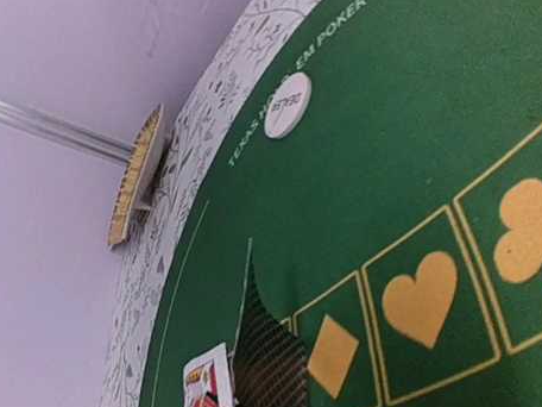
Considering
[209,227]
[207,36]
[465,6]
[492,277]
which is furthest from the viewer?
[207,36]

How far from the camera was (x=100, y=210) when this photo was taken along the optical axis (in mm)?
626

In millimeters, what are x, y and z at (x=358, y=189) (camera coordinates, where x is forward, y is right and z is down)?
(172, 38, -6)

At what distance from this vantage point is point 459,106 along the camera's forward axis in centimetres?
13.6

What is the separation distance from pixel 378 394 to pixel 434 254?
1.97 inches

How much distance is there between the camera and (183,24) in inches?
21.39

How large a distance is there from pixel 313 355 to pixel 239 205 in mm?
137

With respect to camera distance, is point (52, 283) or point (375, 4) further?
point (52, 283)

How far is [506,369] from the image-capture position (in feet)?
0.293

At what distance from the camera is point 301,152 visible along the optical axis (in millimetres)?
227

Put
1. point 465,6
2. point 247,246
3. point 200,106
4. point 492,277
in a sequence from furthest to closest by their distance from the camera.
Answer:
point 200,106, point 247,246, point 465,6, point 492,277

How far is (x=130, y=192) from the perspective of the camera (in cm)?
62.0

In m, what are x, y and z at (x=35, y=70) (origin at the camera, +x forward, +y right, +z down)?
(0.566, -0.384, -0.225)

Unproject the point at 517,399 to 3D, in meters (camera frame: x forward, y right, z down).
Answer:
(0.083, 0.065, 0.049)

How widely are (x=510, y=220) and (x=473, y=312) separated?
2.9cm

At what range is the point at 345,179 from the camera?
183mm

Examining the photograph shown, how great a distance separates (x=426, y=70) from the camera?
15.7 cm

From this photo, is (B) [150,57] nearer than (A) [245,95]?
No

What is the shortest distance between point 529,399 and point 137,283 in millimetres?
452

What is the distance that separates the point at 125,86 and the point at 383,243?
0.583 m

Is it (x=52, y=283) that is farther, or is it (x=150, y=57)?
(x=150, y=57)

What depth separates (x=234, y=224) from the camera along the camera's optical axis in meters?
0.271

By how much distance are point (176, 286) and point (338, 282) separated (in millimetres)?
202
